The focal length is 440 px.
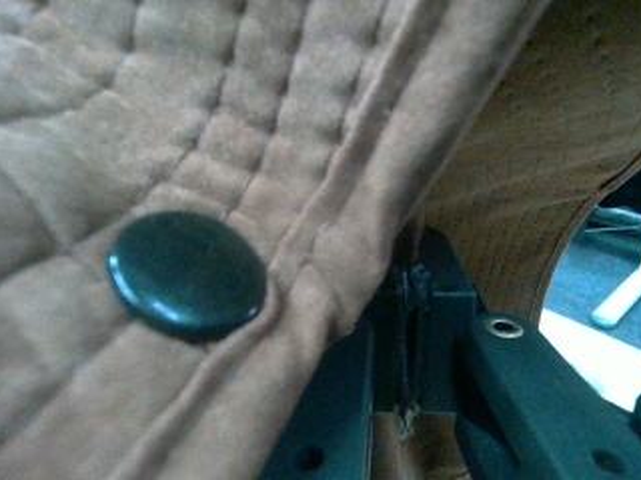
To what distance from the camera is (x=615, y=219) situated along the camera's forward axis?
1.817 m

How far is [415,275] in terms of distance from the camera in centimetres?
8.1

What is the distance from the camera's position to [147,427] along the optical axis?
48 mm

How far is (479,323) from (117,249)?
5.7 cm

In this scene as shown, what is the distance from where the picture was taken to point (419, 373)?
7.9 centimetres

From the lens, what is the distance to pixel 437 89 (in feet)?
0.176

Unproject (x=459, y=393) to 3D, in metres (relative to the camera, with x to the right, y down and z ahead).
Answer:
(0.025, 0.027, 0.076)

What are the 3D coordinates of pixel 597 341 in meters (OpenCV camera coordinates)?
(0.304, 0.111, 0.453)

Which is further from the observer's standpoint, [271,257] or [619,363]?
[619,363]

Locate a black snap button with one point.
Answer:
[187, 273]

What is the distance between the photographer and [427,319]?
7.7 centimetres

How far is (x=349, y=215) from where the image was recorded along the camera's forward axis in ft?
0.203

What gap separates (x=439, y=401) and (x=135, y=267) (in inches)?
2.27

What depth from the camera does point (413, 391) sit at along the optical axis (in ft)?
0.263

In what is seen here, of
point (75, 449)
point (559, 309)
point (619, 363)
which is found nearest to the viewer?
point (75, 449)

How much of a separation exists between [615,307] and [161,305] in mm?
1627
